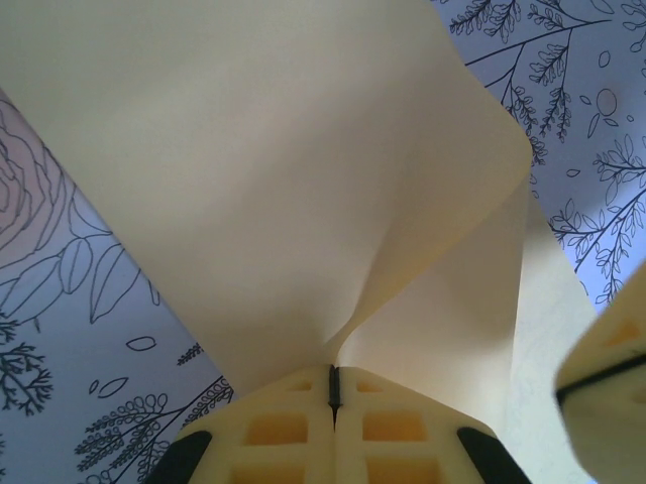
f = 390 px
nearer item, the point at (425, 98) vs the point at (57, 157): point at (57, 157)
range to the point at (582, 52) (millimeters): 123
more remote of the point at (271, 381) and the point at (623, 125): point at (623, 125)
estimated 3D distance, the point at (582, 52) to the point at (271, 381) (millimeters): 136
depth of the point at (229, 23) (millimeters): 88
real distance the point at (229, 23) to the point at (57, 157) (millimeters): 47
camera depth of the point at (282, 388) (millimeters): 78
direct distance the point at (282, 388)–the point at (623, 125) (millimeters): 137
